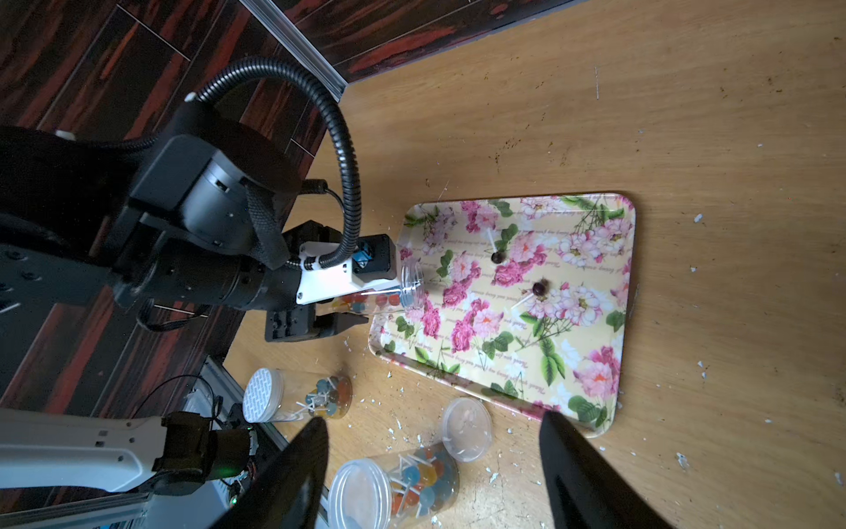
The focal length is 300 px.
Where does the capped jar lie, in cm, relative to the point between the gripper's closed fingertips? Use camera axes x right, y down, z forward. -> [-16.1, 10.0, 25.5]
